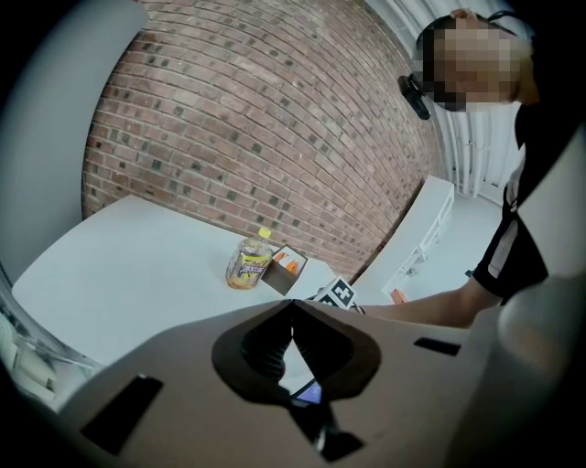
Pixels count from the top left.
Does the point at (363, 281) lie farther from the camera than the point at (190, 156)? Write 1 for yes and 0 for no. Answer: 1
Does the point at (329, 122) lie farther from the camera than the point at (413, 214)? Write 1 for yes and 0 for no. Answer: 0
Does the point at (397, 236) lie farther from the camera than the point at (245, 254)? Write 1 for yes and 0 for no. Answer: 1
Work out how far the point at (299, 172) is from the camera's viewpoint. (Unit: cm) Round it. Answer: 64
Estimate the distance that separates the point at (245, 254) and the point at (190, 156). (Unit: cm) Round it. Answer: 48
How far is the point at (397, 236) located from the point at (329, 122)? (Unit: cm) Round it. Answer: 113
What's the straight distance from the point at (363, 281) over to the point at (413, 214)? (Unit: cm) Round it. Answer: 80
